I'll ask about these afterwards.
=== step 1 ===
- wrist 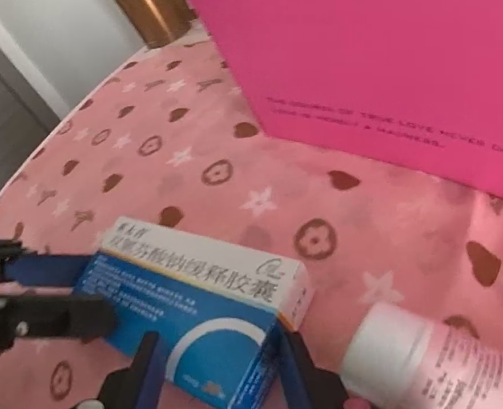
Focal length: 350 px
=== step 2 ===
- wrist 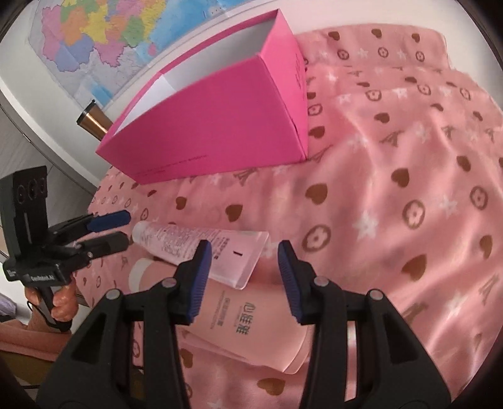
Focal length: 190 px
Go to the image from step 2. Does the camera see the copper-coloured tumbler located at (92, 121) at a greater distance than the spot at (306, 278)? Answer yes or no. Yes.
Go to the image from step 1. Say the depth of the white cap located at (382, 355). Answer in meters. Measured from the camera, the white cap located at (382, 355) is 0.089 m away.
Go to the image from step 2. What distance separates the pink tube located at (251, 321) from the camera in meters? From where the picture was taken, the pink tube located at (251, 321) is about 0.102 m away.
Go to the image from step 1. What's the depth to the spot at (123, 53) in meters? The estimated depth of the spot at (123, 53) from the camera is 0.794 m.
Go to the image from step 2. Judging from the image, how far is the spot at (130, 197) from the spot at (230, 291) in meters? The spot at (130, 197) and the spot at (230, 291) sit about 0.279 m from each other.
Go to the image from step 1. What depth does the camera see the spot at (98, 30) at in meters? The distance from the camera to the spot at (98, 30) is 0.755 m.
